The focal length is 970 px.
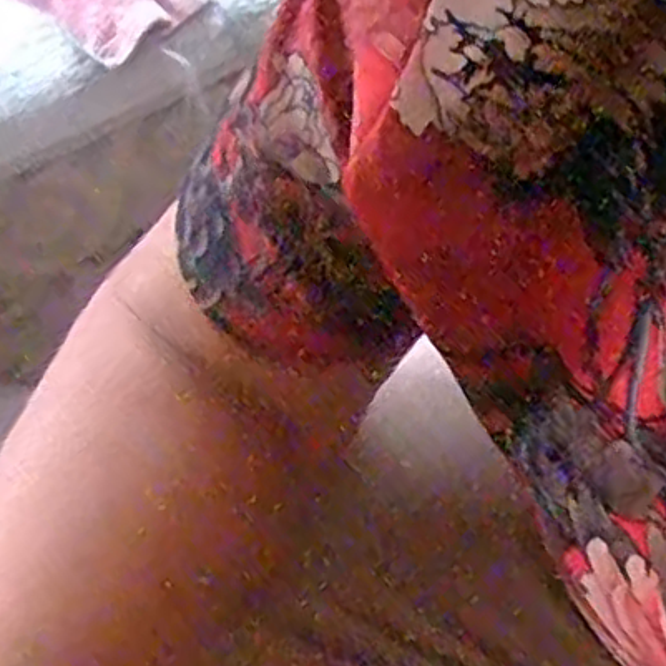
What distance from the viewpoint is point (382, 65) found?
22.2cm

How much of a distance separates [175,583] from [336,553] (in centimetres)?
6.3

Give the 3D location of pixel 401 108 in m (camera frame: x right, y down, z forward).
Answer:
(0.015, -0.050, 0.213)

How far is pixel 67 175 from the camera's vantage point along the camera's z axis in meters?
0.740

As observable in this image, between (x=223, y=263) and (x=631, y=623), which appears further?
(x=223, y=263)

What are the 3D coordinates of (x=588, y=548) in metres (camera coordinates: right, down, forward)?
(0.070, 0.059, 0.272)

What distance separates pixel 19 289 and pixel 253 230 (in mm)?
554

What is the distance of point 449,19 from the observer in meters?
0.201

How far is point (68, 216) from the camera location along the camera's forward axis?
770 millimetres

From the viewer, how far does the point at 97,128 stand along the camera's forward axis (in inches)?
28.65

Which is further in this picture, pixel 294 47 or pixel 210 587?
pixel 210 587

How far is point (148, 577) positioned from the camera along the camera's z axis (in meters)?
0.352

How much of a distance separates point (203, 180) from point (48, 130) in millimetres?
451

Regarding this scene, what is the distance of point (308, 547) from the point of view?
379mm

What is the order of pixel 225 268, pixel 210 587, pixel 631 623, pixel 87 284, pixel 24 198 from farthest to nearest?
1. pixel 87 284
2. pixel 24 198
3. pixel 210 587
4. pixel 225 268
5. pixel 631 623

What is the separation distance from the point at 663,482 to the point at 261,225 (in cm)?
13.0

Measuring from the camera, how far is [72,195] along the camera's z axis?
2.485 feet

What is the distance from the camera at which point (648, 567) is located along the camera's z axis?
25.3cm

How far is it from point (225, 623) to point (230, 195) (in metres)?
0.168

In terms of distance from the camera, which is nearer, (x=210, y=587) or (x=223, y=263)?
(x=223, y=263)

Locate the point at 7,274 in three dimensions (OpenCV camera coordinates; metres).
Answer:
(-0.258, -0.047, 0.773)

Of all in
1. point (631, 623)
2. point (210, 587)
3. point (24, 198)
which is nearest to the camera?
point (631, 623)

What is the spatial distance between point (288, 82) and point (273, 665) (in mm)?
226
